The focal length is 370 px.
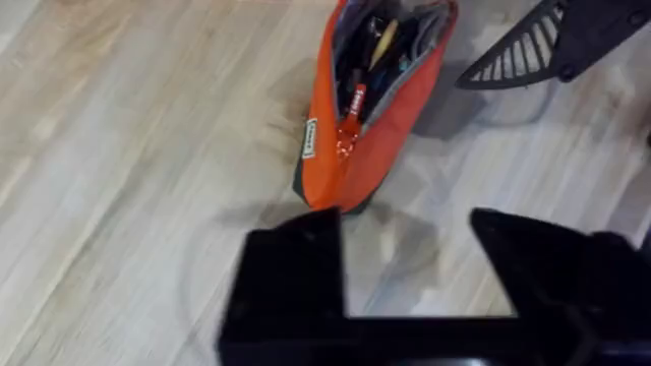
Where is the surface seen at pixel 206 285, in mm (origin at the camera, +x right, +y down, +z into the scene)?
(-115, 98, 370)

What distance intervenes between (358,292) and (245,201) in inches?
5.79

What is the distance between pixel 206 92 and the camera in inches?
15.37

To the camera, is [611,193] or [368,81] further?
[611,193]

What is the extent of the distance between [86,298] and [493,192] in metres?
0.426

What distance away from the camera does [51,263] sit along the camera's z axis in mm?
367

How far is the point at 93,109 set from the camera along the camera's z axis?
384mm

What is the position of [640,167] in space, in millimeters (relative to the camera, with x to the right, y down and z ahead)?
(343, -21, 399)

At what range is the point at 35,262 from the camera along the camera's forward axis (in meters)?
0.366

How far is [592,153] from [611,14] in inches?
10.47

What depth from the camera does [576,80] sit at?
1.339 ft

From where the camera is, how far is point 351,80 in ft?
1.109

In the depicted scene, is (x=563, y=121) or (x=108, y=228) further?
(x=563, y=121)

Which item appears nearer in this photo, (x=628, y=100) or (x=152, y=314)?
(x=152, y=314)

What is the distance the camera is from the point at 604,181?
0.396m

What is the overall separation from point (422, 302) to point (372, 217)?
0.100 m

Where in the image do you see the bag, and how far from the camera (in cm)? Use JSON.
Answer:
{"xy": [368, 112], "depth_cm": 31.4}

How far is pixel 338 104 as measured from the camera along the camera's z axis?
309 millimetres
